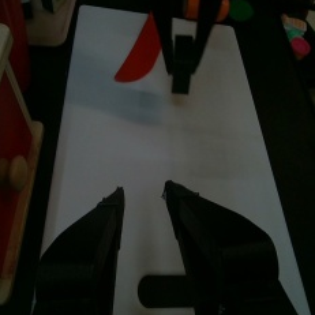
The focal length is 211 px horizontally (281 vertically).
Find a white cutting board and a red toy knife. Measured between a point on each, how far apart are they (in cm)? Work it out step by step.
White cutting board: at (143, 141), depth ≈ 26.8 cm
Red toy knife: at (136, 55), depth ≈ 32.0 cm
Difference in the image plane ≈ 10.3 cm
Depth difference = 32.0 - 26.8 = 5.2 cm
Distance = √(difference in the image plane² + depth difference²) = √(10.3² + 5.2²) = 11.5 cm
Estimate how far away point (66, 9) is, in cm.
34.2
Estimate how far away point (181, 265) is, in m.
0.220
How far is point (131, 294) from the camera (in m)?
0.205
